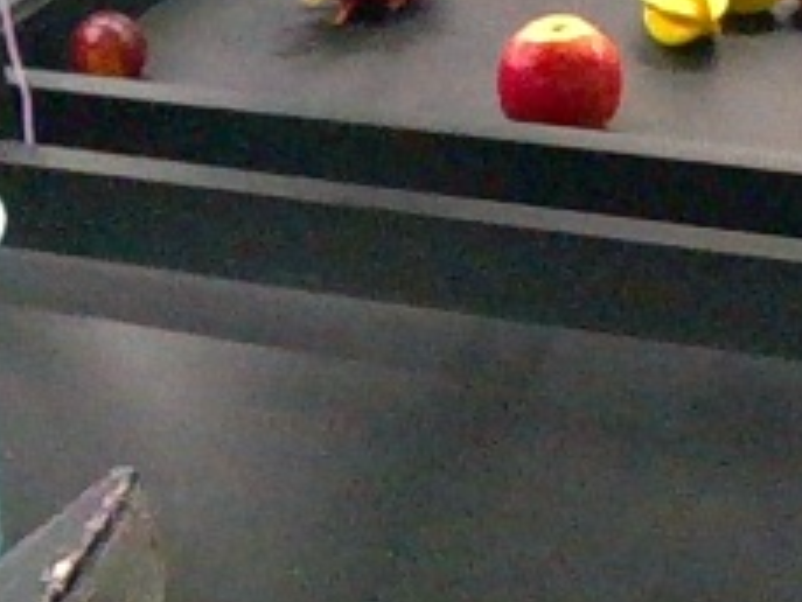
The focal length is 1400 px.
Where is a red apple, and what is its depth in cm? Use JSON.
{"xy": [558, 61], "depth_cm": 101.0}
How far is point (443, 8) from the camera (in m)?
1.24
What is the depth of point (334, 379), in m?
0.79
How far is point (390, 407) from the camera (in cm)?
76.9
